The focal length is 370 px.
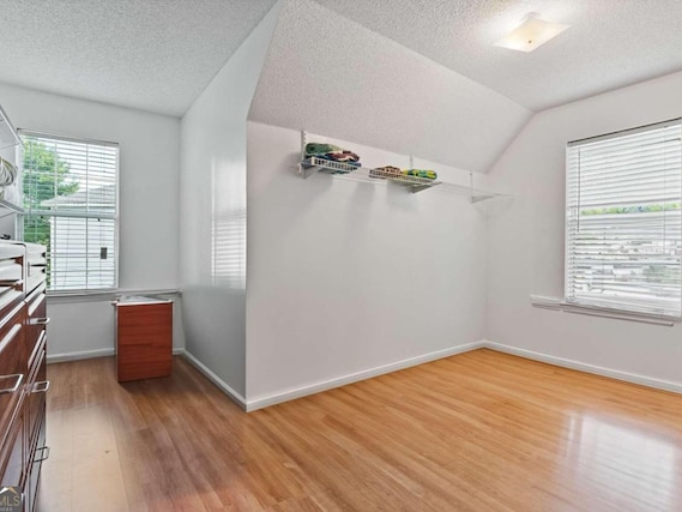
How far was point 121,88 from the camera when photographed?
336 centimetres

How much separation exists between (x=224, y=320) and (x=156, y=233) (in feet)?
5.71

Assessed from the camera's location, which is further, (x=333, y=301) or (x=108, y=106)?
(x=108, y=106)

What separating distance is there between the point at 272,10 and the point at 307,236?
1.53m

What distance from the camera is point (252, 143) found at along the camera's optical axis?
2.66 m

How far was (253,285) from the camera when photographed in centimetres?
265

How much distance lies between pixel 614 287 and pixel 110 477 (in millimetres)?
4120

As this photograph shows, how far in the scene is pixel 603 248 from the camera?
3.54 metres

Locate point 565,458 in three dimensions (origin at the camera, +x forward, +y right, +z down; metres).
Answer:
(2.06, 1.23, 1.11)

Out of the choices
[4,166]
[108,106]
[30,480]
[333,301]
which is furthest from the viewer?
[108,106]

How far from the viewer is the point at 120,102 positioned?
3.69 m

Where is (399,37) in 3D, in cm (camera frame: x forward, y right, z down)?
(259, 41, -153)

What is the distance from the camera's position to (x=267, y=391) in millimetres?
2701

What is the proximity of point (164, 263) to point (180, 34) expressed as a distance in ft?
7.99

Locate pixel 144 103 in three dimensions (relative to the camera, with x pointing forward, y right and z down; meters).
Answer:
(3.74, -2.04, -1.58)

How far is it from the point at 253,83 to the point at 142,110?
6.99 ft

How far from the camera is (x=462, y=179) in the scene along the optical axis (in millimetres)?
4196

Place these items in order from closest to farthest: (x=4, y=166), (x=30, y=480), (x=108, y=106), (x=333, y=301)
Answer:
(x=30, y=480) < (x=4, y=166) < (x=333, y=301) < (x=108, y=106)

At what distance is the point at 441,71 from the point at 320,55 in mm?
1122

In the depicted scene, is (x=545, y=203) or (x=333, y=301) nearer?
(x=333, y=301)

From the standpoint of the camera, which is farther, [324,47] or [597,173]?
[597,173]

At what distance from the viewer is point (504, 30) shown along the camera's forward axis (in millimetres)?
2506

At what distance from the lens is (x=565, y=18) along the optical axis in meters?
2.42
